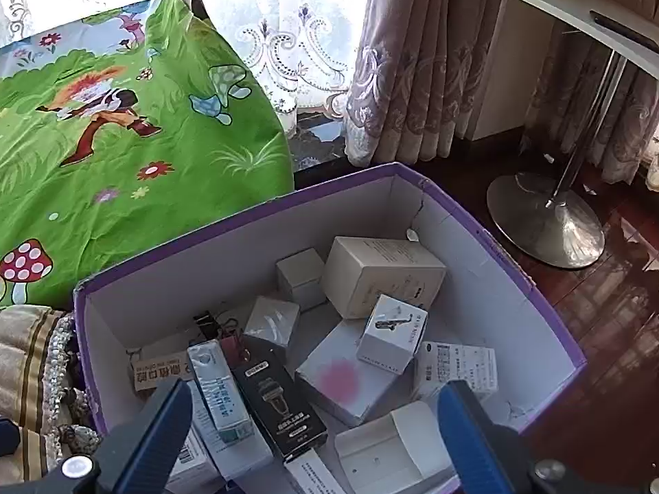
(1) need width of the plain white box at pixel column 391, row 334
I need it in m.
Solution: 0.042 m
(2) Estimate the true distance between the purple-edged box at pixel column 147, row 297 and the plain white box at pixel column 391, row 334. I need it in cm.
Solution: 19.7 cm
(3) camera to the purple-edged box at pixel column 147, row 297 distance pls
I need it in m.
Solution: 0.328 m
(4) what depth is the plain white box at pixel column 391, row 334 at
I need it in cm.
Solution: 30.5 cm
